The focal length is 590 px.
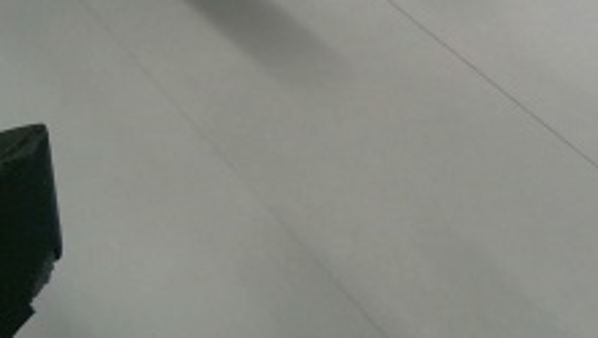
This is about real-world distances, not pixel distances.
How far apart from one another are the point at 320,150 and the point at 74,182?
0.092 metres

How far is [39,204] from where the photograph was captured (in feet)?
0.276

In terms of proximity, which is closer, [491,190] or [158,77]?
[491,190]

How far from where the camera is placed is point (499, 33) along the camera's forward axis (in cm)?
22.5

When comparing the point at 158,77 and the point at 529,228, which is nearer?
the point at 529,228

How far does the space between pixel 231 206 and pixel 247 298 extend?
0.032m

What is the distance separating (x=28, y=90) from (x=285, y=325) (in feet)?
0.455

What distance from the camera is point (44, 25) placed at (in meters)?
0.244

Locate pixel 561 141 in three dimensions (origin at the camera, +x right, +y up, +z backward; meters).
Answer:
(0.092, 0.010, -0.208)

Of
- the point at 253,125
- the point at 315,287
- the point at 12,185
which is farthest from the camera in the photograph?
the point at 253,125

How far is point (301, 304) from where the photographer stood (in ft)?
0.642

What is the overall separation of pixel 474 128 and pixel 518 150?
0.054ft

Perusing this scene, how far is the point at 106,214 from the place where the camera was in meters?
0.212

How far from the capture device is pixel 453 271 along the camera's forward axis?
0.195 metres

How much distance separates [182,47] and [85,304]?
4.08 inches

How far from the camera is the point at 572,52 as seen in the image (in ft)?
0.721

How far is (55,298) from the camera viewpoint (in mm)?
202

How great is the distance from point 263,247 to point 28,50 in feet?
0.433

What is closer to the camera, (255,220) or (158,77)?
(255,220)

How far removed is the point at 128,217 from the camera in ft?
0.692

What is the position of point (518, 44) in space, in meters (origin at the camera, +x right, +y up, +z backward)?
(0.084, 0.048, -0.223)

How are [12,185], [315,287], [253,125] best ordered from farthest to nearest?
[253,125] → [315,287] → [12,185]

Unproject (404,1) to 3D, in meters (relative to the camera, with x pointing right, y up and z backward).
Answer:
(0.043, 0.068, -0.234)
